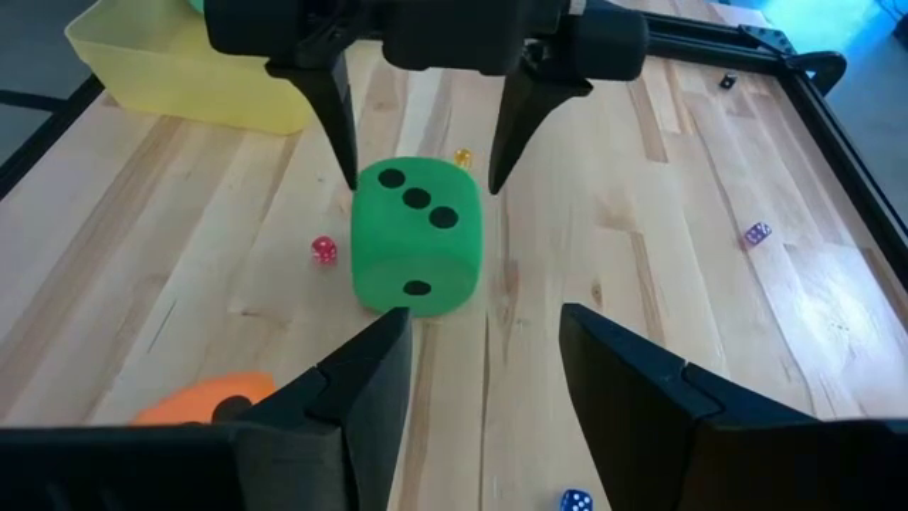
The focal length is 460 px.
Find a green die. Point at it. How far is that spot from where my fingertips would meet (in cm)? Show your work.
Where the fingertips would meet: pixel (495, 333), depth ≈ 10.9 cm
Green die: pixel (417, 210), depth ≈ 26.6 cm
Ahead = object depth - fingertip depth = 26.6 - 10.9 = 15.7 cm
Right of the fingertips ≈ -3.0 cm
Down from the fingertips ≈ -4.4 cm
Straight-line distance = sqrt(ahead^2 + right^2 + down^2) = sqrt(15.7^2 + (-3.0)^2 + (-4.4)^2) = 16.6 cm
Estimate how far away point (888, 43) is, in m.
2.58
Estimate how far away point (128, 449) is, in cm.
3.4
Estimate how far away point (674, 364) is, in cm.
7.4
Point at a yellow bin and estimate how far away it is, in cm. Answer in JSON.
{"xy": [136, 37], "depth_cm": 42.9}
